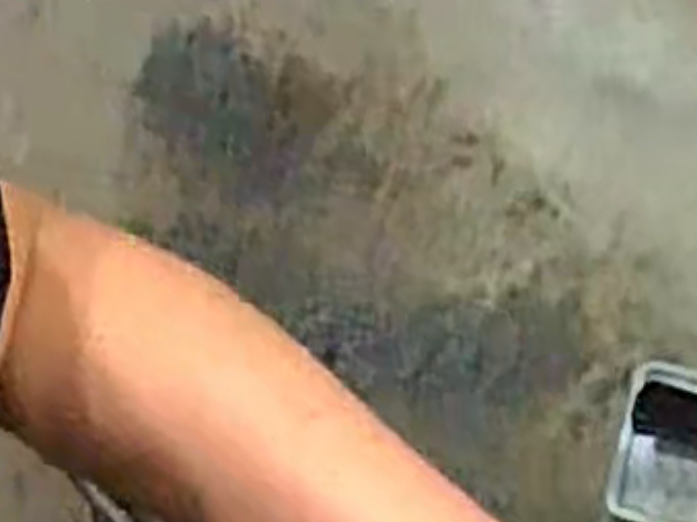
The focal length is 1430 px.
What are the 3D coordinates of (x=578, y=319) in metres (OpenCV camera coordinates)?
(0.249, 0.063, 1.538)

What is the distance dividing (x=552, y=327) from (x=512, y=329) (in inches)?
1.67

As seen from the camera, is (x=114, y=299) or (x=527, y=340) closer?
(x=114, y=299)

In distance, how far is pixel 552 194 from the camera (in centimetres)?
173.5

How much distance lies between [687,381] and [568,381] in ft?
2.716

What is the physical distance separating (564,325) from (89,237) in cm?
118.4

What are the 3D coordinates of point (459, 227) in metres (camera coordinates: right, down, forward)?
(0.140, -0.043, 1.808)

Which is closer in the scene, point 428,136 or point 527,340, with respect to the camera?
point 527,340

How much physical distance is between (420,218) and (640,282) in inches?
15.02

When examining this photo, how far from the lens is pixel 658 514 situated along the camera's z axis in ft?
2.318

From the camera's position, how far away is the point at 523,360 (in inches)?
61.45

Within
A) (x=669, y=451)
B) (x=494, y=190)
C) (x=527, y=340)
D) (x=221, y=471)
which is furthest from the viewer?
(x=494, y=190)

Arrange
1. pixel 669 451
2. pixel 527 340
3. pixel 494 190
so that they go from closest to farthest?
pixel 669 451
pixel 527 340
pixel 494 190

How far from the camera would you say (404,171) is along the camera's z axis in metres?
1.785

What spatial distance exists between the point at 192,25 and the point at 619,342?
0.830m

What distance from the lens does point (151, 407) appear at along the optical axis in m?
0.380

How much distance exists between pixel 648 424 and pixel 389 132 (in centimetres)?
111.0

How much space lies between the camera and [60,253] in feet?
1.320

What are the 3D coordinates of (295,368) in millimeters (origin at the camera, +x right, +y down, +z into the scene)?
(-14, 29, 385)

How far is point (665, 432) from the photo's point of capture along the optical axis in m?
0.712

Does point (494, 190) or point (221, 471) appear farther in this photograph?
point (494, 190)

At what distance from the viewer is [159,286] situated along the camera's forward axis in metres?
0.396

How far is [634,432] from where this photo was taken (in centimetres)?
71.5
